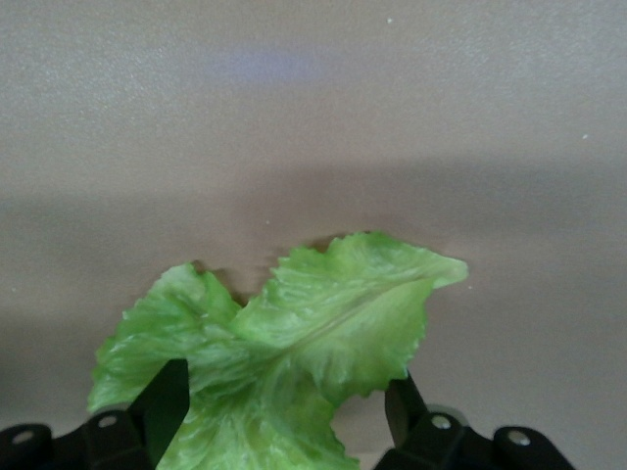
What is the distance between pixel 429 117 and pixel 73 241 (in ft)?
0.471

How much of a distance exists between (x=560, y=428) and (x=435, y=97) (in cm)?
16.3

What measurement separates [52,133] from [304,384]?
0.128 metres

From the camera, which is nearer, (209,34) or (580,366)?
(209,34)

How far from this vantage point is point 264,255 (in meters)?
0.150

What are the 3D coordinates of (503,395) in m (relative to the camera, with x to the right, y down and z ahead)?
(0.085, 0.072, 0.171)

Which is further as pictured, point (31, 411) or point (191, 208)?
point (31, 411)

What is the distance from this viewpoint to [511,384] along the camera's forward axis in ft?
0.556

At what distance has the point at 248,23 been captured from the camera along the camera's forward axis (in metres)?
0.129

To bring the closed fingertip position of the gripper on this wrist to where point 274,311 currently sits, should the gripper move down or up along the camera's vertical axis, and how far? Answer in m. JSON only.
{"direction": "up", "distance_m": 0.033}

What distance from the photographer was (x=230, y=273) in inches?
5.97

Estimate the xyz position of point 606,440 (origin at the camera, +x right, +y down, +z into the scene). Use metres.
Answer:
(0.138, 0.097, 0.179)

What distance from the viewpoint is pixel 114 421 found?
0.107 m

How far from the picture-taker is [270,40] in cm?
13.1

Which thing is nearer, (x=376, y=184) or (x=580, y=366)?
(x=376, y=184)

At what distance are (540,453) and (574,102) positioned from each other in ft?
0.395

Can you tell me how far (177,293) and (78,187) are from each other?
0.054 meters

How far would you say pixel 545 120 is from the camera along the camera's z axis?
141 mm

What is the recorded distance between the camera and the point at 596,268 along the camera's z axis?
0.514ft

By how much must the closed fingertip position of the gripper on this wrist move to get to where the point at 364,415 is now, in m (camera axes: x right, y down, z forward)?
(0.033, 0.021, 0.006)

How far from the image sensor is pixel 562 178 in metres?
0.146

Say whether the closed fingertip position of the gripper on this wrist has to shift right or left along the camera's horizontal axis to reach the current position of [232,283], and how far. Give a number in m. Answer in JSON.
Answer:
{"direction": "left", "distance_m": 0.023}

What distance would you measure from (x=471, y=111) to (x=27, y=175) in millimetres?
166

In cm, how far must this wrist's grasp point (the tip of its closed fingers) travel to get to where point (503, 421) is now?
10.2

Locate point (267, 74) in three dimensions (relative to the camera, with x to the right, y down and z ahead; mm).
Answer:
(-17, -57, 133)
